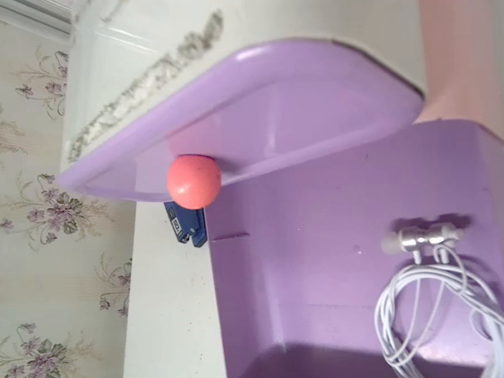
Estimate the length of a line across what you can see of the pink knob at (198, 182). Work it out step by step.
Physical size ≈ 2.3 cm
Endpoints: (167, 182), (220, 182)
Size in the image = 220 − 167 = 53 px
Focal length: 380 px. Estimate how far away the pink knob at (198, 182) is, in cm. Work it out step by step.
Depth = focal length × physical size ÷ size in the image = 380 × 2.3 ÷ 53 = 16.5 cm
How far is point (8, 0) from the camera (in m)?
0.619
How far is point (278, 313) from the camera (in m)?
0.287
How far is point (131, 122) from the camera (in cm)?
13.4
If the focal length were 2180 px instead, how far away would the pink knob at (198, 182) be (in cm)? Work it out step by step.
Depth = focal length × physical size ÷ size in the image = 2180 × 2.3 ÷ 53 = 94.6 cm
